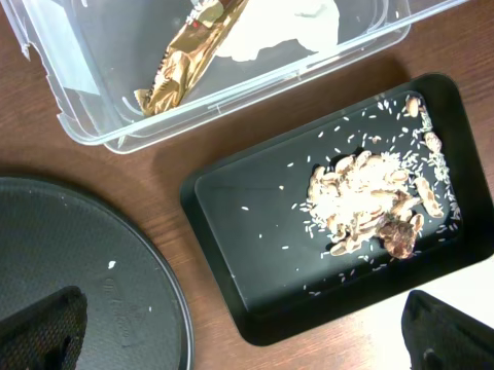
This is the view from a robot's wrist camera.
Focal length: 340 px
Prompt: offset fingertips→the gold wrapper, gripper frame, all three axes
Response: Left 0.042 m; up 0.060 m; forward 0.234 m.

Prompt: Should the jaws be shifted right to match up with the black rectangular tray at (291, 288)?
Response: Yes.

Prompt: Give the along-axis distance from the fingertip plane to the black rectangular tray.
Response: 0.207 m.

